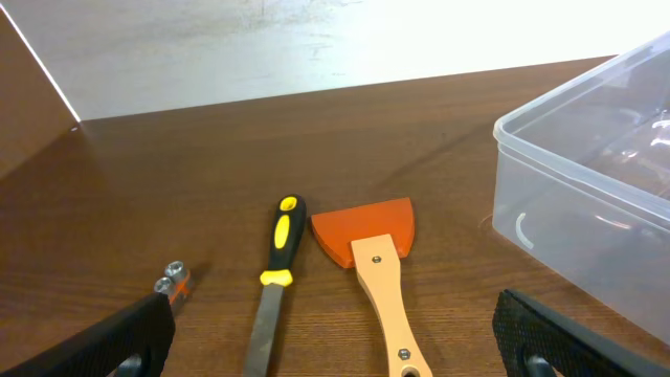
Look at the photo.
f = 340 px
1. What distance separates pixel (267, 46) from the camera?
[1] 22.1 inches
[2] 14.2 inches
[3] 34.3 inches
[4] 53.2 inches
1
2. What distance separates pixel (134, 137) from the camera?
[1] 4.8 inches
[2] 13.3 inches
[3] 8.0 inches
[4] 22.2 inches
4
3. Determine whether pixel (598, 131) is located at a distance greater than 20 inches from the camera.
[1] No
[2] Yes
1
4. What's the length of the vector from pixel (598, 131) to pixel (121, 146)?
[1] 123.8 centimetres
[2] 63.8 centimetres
2
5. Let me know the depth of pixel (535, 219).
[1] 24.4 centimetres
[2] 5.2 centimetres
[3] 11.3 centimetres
1
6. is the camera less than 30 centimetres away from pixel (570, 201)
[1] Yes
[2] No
1
